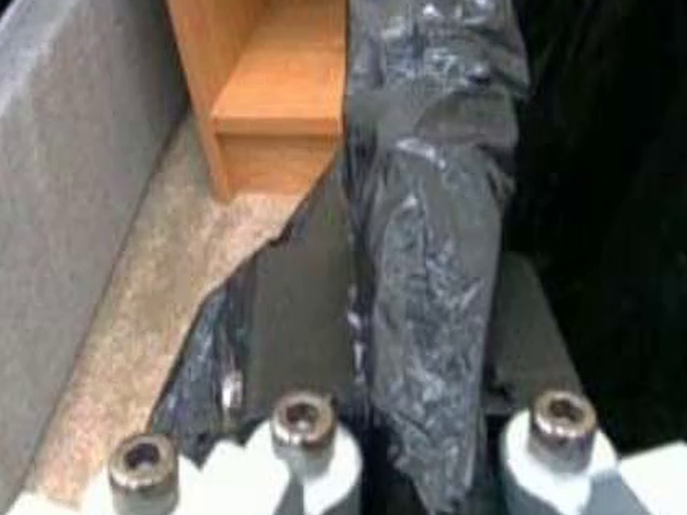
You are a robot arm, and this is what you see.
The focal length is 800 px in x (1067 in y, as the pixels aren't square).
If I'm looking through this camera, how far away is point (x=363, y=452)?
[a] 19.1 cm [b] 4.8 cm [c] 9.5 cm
c
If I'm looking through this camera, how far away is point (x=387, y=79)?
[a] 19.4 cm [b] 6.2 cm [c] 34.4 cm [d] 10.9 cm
d
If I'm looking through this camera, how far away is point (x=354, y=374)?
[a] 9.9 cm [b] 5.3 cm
a
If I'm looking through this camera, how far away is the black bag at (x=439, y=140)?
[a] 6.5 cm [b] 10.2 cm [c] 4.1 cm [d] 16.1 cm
b
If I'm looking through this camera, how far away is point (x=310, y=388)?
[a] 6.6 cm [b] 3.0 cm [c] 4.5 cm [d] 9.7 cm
d
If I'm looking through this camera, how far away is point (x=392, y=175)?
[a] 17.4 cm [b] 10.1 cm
b
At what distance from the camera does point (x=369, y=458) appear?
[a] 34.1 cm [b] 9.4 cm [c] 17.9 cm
b
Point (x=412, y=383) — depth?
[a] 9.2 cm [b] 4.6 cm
a
